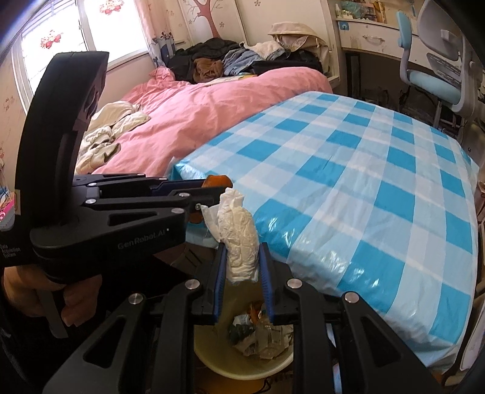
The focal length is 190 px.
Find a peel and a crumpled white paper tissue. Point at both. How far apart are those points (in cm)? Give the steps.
Peel: pixel (217, 180), depth ≈ 15.8 cm
Crumpled white paper tissue: pixel (239, 242), depth ≈ 11.5 cm
Offset in the image plane ≈ 4.8 cm
Depth offset = 15.8 − 11.5 = 4.3 cm
Straight-line distance = √(offset in the image plane² + depth offset²) = √(4.8² + 4.3²) = 6.4 cm
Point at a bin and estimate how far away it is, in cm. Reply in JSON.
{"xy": [218, 361], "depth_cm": 26.5}
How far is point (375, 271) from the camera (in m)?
0.126
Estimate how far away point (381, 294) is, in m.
0.111
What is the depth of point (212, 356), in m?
0.264
